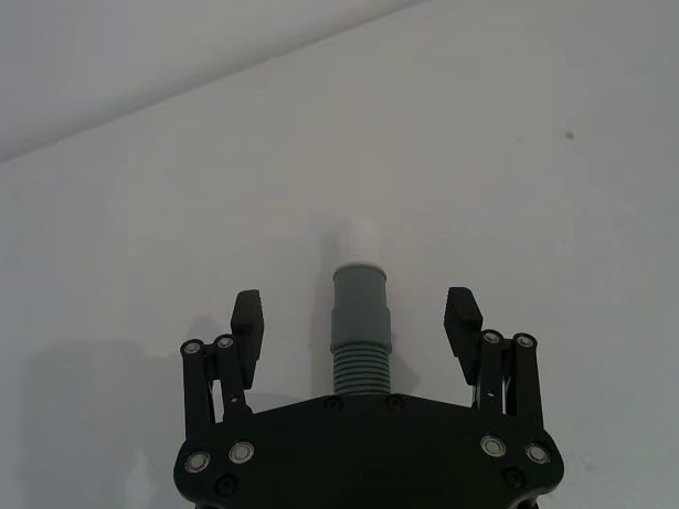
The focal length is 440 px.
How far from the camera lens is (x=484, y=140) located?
0.29 m

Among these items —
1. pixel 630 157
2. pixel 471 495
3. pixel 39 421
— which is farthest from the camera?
pixel 630 157

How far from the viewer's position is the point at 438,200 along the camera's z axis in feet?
0.87

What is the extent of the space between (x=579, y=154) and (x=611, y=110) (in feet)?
0.17

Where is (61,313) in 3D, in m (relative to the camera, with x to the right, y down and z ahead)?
(-0.145, 0.030, 0.224)

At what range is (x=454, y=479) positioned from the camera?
0.09 meters

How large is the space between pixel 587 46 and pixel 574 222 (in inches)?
6.82

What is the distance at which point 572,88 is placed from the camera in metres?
0.31

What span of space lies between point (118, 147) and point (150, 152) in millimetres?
22

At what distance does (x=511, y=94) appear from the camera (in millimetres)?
310

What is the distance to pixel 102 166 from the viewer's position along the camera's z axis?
27.0 cm

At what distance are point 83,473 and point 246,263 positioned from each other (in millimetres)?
122

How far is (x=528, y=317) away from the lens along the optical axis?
0.23 meters

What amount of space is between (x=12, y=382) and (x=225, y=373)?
0.14m

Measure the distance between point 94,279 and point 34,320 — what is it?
34 millimetres

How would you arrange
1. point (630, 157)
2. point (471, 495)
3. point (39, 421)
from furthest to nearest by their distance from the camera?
1. point (630, 157)
2. point (39, 421)
3. point (471, 495)

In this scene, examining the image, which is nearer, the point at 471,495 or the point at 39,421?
the point at 471,495

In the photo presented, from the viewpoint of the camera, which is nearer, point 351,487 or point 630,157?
point 351,487

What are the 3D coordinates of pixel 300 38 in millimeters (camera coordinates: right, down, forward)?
(-31, -171, 342)

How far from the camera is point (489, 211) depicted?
0.26m

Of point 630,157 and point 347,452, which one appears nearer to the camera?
point 347,452

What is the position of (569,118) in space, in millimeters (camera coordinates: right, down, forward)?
(159, -94, 299)

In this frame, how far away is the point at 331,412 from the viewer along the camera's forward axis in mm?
111
